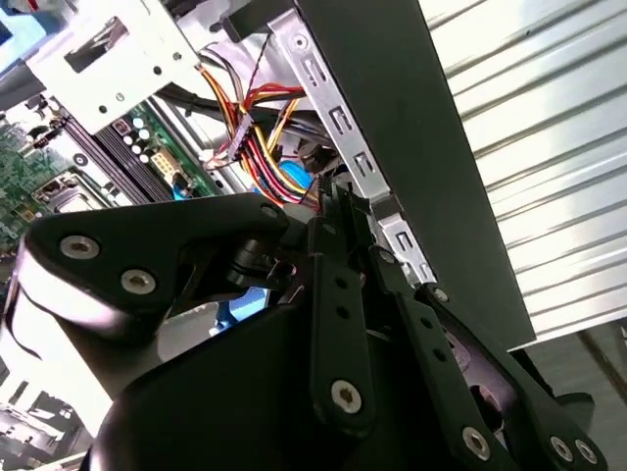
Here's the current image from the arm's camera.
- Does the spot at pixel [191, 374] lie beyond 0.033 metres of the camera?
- Yep.
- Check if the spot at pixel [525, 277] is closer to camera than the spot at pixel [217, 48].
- Nope.
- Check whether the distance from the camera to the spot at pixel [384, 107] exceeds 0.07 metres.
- Yep.
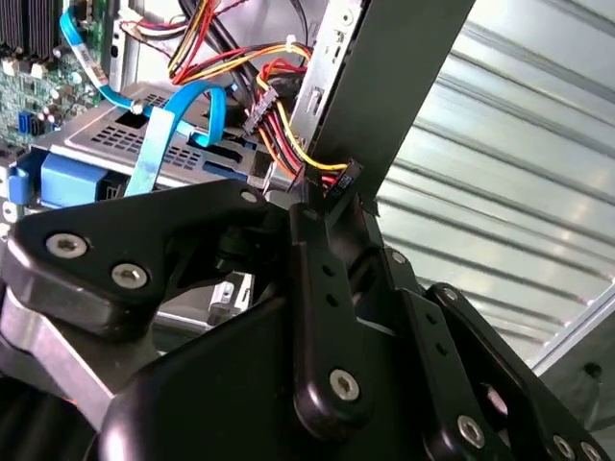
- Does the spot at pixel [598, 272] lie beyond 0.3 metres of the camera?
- Yep.
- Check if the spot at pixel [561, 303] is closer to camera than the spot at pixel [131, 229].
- Nope.
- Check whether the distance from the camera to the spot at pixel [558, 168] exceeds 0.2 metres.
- Yep.
